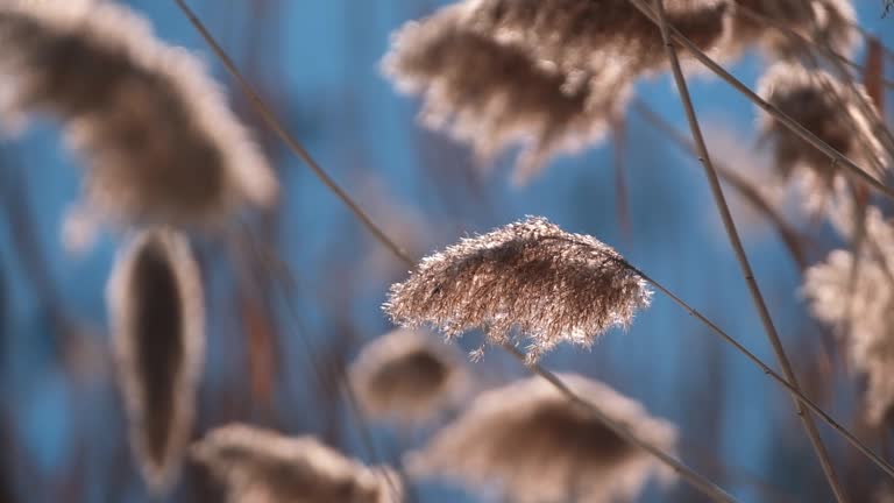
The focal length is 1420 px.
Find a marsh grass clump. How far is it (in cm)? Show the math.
Position in the image: (522, 287)
Endpoints: (391, 289), (645, 284)
Size in pixels = √((645 - 391)² + (289 - 284)²) = 254 px
True size ≈ 18.0 cm
Depth = focal length × true size / size in pixels = 1420 × 18.0 / 254 = 100.6 cm
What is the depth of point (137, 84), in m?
1.452
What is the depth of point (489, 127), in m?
1.469
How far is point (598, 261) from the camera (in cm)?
101.8
